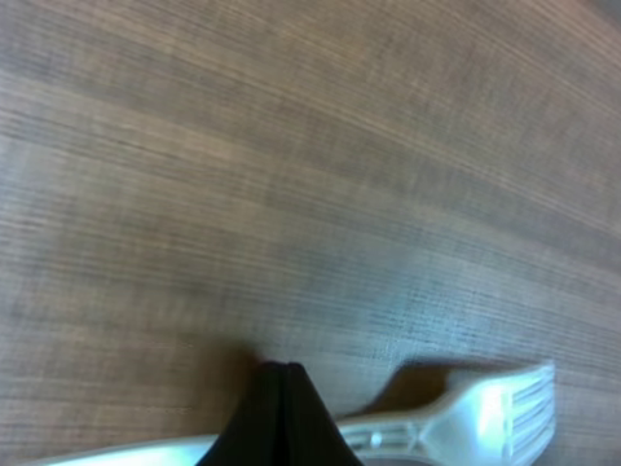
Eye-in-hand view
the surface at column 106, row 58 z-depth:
8.6 cm
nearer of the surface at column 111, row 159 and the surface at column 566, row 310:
the surface at column 111, row 159
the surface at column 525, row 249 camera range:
14.1 cm
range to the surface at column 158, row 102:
9.0 cm
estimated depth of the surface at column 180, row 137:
9.2 cm
